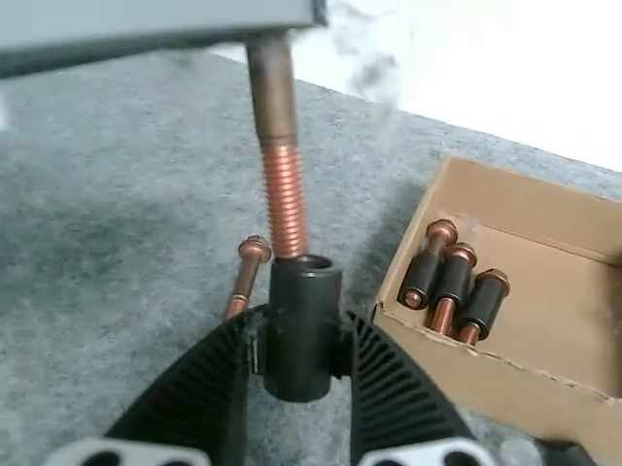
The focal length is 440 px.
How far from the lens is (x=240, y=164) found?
35.3 centimetres

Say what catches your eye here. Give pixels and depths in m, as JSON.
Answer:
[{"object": "black sleeve", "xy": [303, 292], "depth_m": 0.108}, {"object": "loose bolt", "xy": [244, 277], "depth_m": 0.251}]

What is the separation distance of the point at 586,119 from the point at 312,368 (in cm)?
40.3

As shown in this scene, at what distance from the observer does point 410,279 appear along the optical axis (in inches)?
9.76

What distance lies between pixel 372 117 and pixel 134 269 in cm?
28.1

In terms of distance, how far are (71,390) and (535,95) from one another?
1.404 ft

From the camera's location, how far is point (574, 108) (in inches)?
15.82

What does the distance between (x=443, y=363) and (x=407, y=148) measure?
0.820 ft

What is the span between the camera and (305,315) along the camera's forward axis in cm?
11.0

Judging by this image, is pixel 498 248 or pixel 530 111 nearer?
pixel 498 248

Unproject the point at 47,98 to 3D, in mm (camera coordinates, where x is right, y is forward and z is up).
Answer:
(-242, 385, 118)

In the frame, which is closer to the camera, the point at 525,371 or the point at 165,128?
the point at 525,371

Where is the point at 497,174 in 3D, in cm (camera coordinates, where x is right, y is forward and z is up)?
(11.7, 29.7, 4.0)

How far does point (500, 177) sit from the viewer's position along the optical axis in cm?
29.7

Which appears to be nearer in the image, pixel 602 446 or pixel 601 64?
pixel 602 446

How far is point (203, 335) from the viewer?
23.3cm

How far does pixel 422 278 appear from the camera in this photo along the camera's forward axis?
246mm

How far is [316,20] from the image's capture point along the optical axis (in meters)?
0.096
